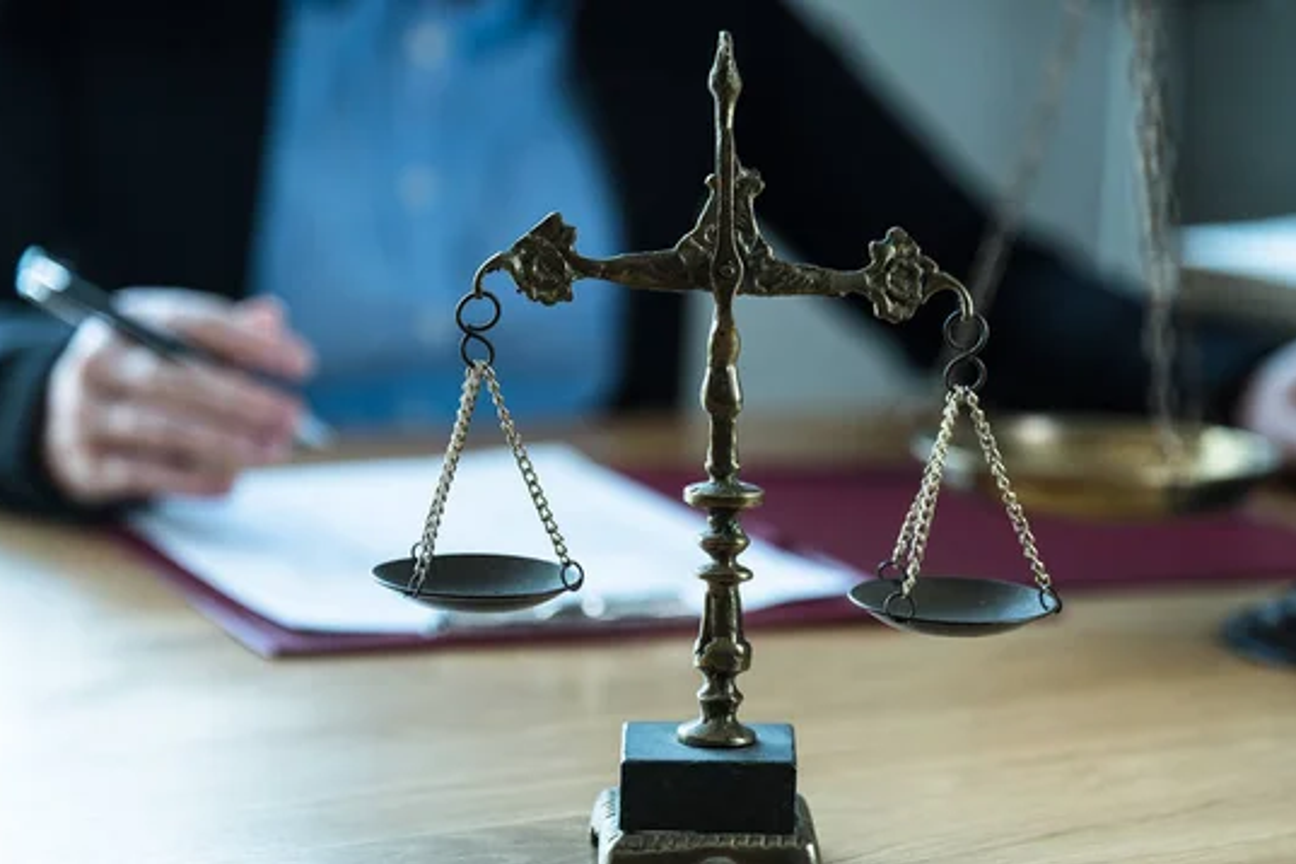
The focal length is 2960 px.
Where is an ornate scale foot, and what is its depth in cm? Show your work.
Location: (703, 848)
Endpoints: (594, 845), (819, 857)
Apparent size = √((819 − 594)² + (857 − 845)²) = 225 px
Actual size ≈ 6.2 cm
Depth = focal length × actual size ÷ apparent size = 2960 × 6.2 ÷ 225 = 81.6 cm
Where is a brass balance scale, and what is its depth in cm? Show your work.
Location: (722, 751)
Endpoints: (715, 853), (730, 42)
Apparent size = √((730 − 715)² + (853 − 42)²) = 811 px
Actual size ≈ 22.5 cm
Depth = focal length × actual size ÷ apparent size = 2960 × 22.5 ÷ 811 = 82.1 cm
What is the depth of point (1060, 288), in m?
1.576
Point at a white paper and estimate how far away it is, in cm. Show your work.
Location: (486, 510)
Endpoints: (138, 532), (855, 575)
Apparent size = √((855 − 138)² + (575 − 532)²) = 718 px
Actual size ≈ 27.8 cm
Depth = focal length × actual size ÷ apparent size = 2960 × 27.8 ÷ 718 = 114.6 cm
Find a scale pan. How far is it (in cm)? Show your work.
Location: (1111, 464)
Endpoints: (913, 450), (1270, 474)
Apparent size = √((1270 − 913)² + (474 − 450)²) = 358 px
Actual size ≈ 13.1 cm
Depth = focal length × actual size ÷ apparent size = 2960 × 13.1 ÷ 358 = 108.3 cm
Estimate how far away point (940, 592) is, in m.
0.838
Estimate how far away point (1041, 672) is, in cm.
101.5
